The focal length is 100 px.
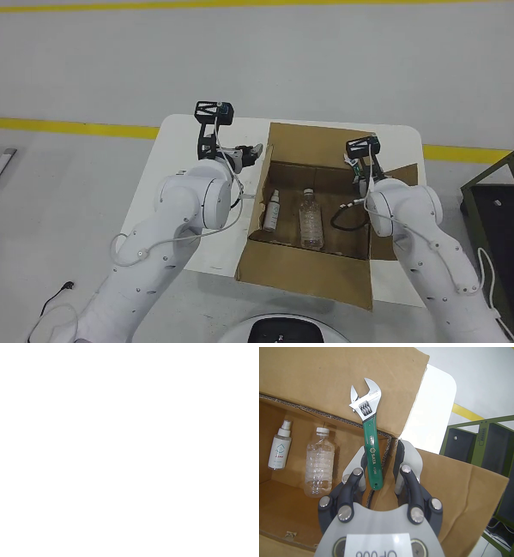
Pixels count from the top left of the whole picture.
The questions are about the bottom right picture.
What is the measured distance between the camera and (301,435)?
0.885ft

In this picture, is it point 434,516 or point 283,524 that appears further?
point 283,524

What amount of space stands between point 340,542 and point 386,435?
0.12 meters

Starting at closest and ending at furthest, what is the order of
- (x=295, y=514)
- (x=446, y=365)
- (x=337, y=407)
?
(x=337, y=407) → (x=295, y=514) → (x=446, y=365)

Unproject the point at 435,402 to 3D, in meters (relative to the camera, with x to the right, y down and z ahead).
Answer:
(0.179, -0.158, 0.313)

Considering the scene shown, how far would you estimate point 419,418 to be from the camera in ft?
1.02

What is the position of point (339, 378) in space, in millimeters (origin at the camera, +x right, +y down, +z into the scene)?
(-55, -89, 114)

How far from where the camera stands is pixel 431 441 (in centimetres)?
32.6

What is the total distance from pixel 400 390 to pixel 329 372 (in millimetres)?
92

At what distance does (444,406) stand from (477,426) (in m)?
1.14

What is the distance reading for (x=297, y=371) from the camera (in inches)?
4.23

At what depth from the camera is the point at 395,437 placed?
0.14 meters

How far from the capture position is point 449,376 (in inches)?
12.12

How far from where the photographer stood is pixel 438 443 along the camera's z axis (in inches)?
12.96

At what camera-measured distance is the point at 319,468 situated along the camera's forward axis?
24.5 cm

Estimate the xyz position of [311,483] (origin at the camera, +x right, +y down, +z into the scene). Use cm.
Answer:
(-18.4, 8.7, 23.8)

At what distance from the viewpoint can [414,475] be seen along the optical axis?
0.08 m

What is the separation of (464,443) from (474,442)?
0.411 feet

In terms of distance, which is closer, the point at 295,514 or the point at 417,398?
the point at 295,514

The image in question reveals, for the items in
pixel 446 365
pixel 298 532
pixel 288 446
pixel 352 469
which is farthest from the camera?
pixel 446 365

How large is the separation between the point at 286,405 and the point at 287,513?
0.23 meters

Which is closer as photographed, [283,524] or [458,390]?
[283,524]

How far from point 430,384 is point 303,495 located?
20.49 inches
